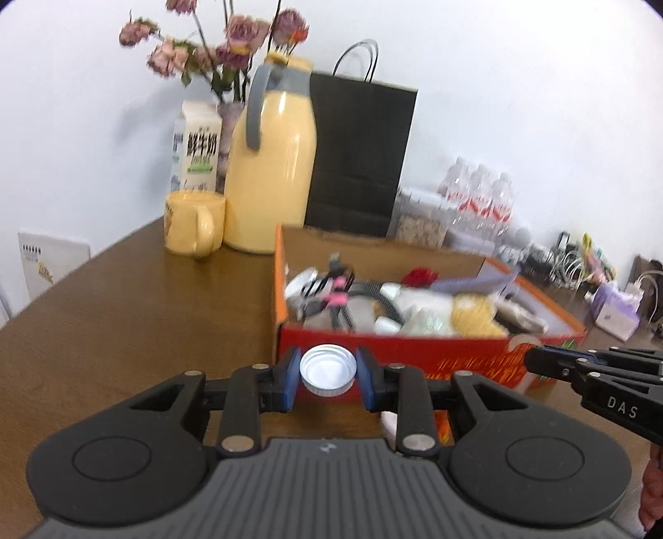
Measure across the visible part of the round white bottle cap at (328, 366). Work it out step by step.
Real size: about 2.4 cm
Edges: (328, 344), (328, 397)
Size in the image = 397 - 344 = 53 px
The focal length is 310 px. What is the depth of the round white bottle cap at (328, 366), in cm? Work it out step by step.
Depth = focal length * real size / size in the image = 310 * 2.4 / 53 = 14.0 cm
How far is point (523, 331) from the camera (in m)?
0.29
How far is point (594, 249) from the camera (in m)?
0.71
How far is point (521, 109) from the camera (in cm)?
59.5
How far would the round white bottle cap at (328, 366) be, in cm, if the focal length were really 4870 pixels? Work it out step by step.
Depth = focal length * real size / size in the image = 4870 * 2.4 / 53 = 220.5 cm
